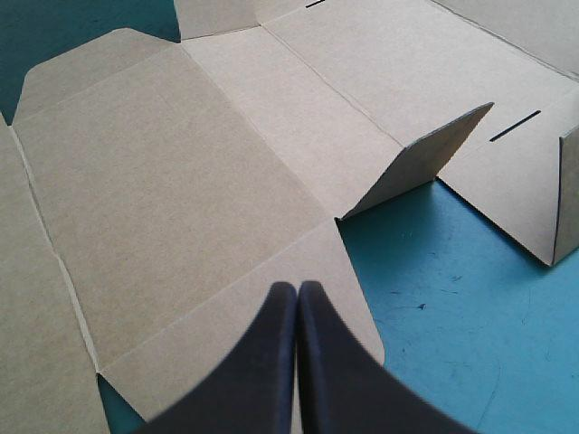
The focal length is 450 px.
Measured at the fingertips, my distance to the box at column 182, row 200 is 24.6 cm.
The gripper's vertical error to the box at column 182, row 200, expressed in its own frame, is 5.4 cm down.
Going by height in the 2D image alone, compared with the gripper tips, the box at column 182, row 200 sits higher.
